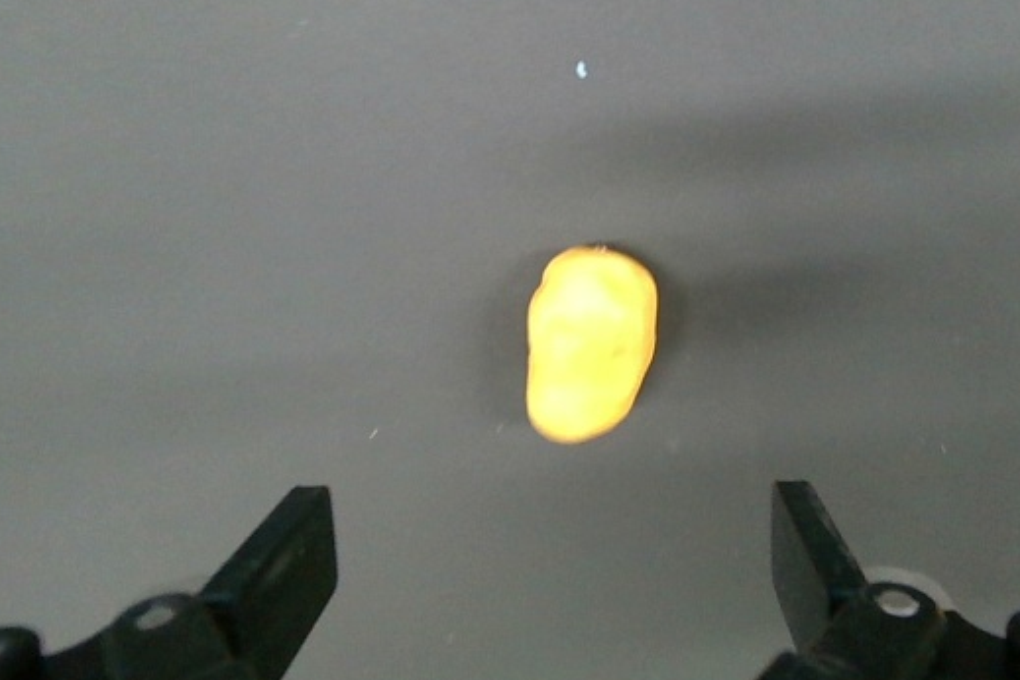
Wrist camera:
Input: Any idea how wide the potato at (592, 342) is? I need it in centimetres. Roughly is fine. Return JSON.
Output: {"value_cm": 6}
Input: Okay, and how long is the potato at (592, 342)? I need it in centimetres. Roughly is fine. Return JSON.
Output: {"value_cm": 9}
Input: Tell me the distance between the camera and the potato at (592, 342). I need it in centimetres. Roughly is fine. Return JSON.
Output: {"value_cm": 34}
